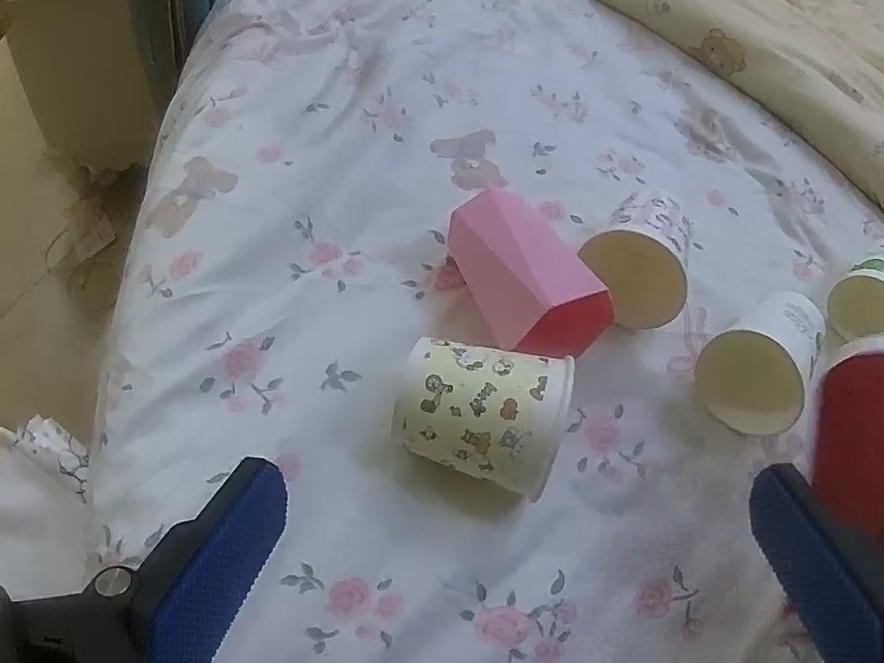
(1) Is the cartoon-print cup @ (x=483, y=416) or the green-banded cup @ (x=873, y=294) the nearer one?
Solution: the cartoon-print cup
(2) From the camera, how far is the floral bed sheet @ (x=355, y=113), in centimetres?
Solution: 38.2 centimetres
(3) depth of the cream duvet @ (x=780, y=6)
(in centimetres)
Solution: 59.5 centimetres
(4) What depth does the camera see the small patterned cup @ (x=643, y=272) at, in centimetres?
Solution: 31.0 centimetres
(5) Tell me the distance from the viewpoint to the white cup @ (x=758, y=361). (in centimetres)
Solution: 28.6 centimetres
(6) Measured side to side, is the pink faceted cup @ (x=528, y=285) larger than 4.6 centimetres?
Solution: yes
